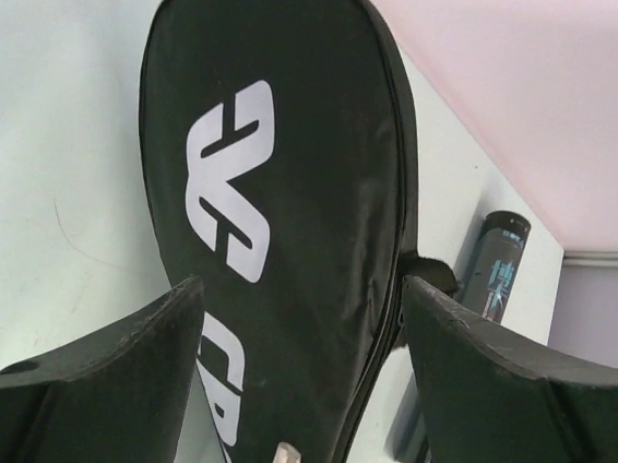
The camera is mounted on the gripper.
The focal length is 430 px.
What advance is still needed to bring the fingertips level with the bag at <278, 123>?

Along the tool axis, the bag at <278, 123> sits beyond the tool tip by 107 mm.

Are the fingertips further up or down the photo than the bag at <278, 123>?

The fingertips are further down in the photo.

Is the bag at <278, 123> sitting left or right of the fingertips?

The side of the gripper that the bag at <278, 123> is on is the left.

